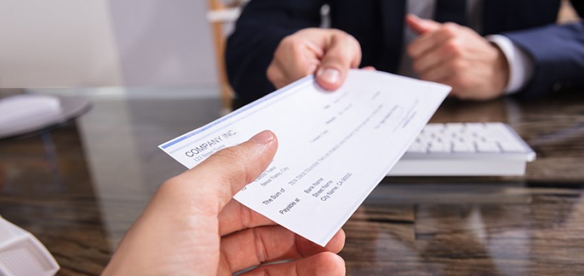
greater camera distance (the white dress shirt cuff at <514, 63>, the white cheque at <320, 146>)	white dress shirt cuff
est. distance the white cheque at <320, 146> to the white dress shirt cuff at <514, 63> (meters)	0.36
